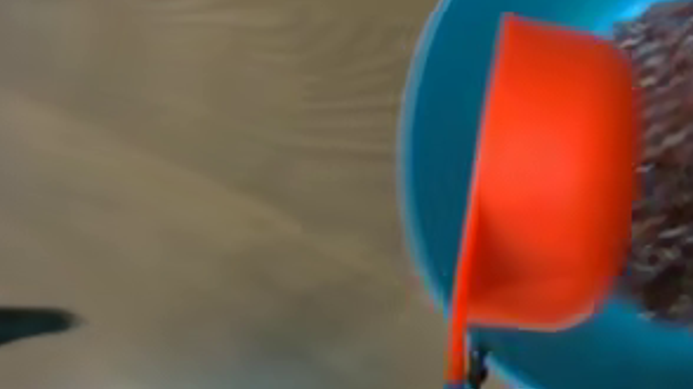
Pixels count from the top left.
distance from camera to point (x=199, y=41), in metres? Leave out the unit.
0.573

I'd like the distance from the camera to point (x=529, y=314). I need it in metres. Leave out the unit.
0.137

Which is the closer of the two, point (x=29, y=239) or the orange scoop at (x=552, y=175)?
orange scoop at (x=552, y=175)

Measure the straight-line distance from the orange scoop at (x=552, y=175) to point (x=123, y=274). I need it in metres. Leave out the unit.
0.529

